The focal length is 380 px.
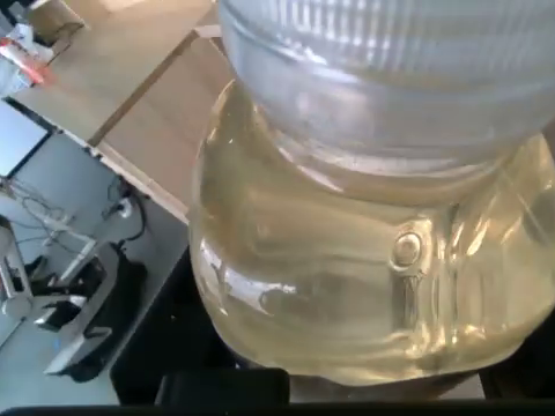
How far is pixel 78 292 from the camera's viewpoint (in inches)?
73.52

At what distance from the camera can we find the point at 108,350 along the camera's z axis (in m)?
1.701

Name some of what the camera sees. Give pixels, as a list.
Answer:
- bottle [387, 220]

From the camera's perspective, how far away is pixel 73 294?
6.083 feet

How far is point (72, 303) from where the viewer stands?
5.971ft
